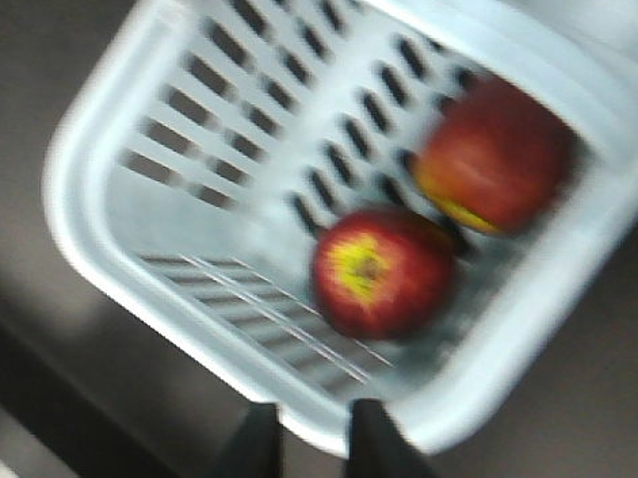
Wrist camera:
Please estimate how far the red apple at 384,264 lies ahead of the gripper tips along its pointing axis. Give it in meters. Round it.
0.19m
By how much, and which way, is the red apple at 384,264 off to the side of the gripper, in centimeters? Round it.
4cm right
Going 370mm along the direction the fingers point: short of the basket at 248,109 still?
no
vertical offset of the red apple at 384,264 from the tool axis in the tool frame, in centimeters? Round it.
3cm down
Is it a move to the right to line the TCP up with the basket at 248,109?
no
